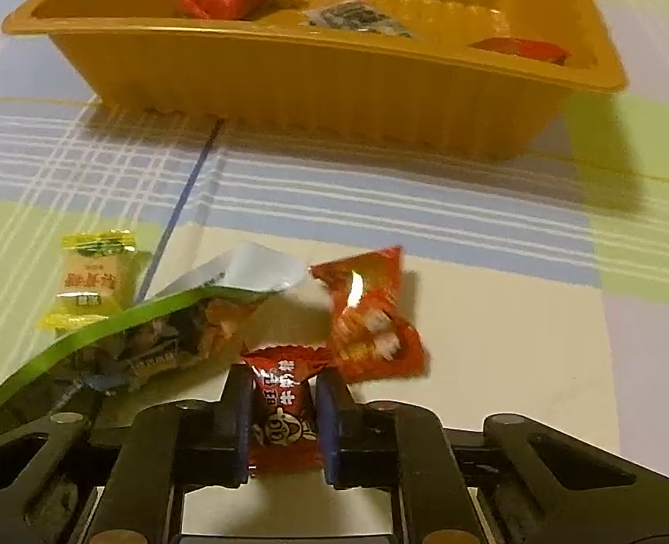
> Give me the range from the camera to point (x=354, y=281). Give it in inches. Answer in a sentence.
I'd say 7.3 inches.
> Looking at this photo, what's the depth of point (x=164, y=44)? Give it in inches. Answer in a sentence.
The camera is 8.5 inches from point (x=164, y=44).
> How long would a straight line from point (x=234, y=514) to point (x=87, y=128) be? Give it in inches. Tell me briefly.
About 8.0 inches.
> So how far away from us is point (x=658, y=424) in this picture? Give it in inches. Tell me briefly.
About 6.7 inches from the camera.
